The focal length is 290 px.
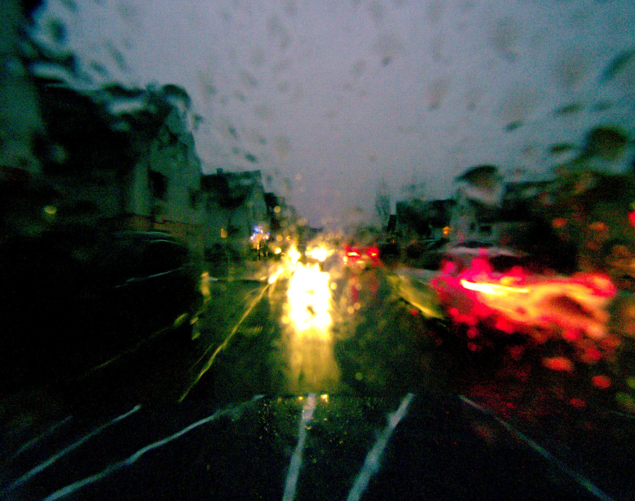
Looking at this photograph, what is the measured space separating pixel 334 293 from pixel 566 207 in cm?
686

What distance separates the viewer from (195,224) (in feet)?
58.5

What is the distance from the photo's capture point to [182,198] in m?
16.1

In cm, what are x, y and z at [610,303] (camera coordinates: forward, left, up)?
(328, -323, -58)

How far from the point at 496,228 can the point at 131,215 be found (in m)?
36.5

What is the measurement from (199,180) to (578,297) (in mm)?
19043

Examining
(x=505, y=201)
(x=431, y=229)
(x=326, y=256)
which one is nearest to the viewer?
(x=326, y=256)

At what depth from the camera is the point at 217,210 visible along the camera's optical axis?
1281 inches

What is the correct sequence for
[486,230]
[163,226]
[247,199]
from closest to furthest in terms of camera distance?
1. [163,226]
2. [247,199]
3. [486,230]

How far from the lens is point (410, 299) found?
6.58m

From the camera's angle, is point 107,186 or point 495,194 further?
point 495,194

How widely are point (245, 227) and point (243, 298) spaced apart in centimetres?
2352

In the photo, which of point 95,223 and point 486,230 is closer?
point 95,223

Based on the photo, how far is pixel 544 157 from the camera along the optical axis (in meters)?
8.05

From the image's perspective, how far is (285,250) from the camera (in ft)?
109

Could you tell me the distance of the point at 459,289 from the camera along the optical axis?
450 cm

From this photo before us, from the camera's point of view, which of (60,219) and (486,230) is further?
(486,230)

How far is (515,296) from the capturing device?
3489 millimetres

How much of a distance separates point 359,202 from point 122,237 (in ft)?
99.9

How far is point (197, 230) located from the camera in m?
18.3

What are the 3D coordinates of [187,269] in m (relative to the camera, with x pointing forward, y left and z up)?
(4.91, 2.22, -0.33)

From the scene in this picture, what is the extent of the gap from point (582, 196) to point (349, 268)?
10.5 metres

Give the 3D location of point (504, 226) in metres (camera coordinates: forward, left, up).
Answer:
(34.30, -21.71, 2.79)
